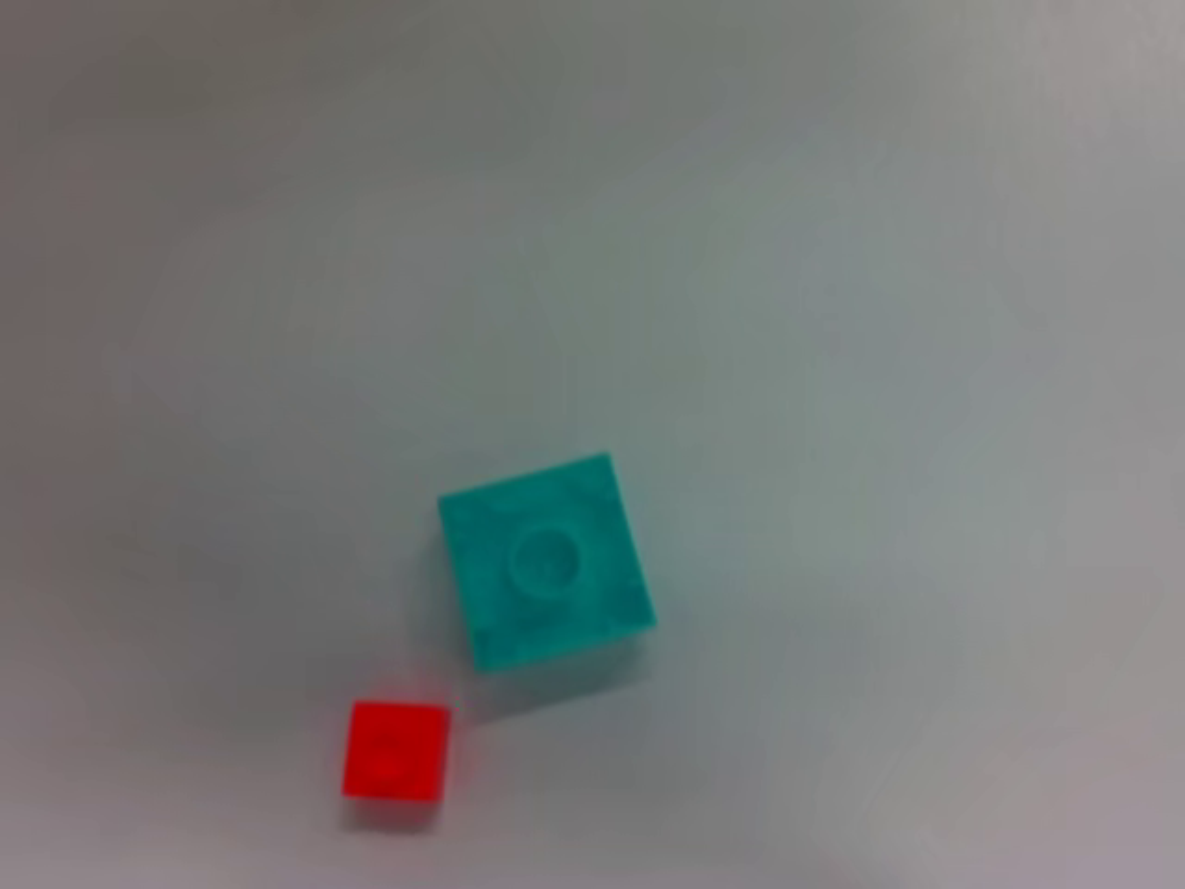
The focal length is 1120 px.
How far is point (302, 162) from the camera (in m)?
0.234
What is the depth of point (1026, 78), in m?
0.232
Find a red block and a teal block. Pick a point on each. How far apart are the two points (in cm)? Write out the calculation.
Red block: pixel (397, 749), depth ≈ 20.0 cm
Teal block: pixel (547, 584), depth ≈ 20.4 cm
Gap in the image plane ≈ 3.9 cm
Depth gap = 20.4 − 20.0 = 0.4 cm
Total distance = √(gap in the image plane² + depth gap²) = √(3.9² + 0.4²) = 3.9 cm
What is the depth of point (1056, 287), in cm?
22.1
